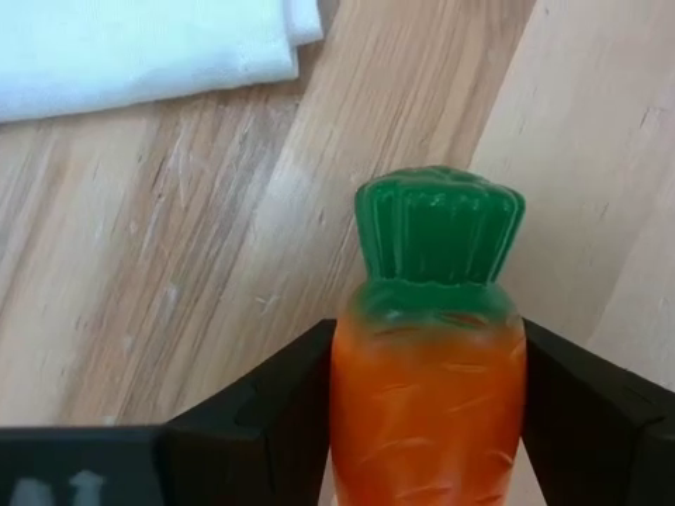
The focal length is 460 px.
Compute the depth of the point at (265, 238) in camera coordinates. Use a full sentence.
The distance between the lens and the point at (265, 238) is 0.120 meters.
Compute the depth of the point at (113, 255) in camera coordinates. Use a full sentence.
The distance between the lens and the point at (113, 255) is 0.126 meters.
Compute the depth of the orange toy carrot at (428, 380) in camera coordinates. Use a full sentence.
The distance between the lens and the orange toy carrot at (428, 380) is 0.078 meters.
